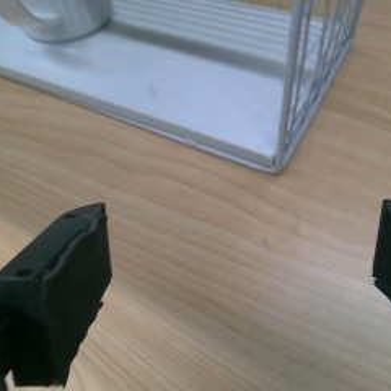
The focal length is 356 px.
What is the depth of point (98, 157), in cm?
23.0
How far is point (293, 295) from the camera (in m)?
0.169
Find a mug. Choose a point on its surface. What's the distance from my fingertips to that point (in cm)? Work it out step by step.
Where the fingertips would meet: at (239, 215), depth ~ 11.2 cm
Mug: at (49, 18), depth ~ 26.6 cm
Ahead = object depth - fingertip depth = 26.6 - 11.2 = 15.4 cm
Right of the fingertips ~ -13.1 cm
Down from the fingertips ~ -14.0 cm
Distance = sqrt(ahead**2 + right**2 + down**2) = sqrt(15.4**2 + (-13.1)**2 + (-14.0)**2) = 24.6 cm
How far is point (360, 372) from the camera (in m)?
0.149
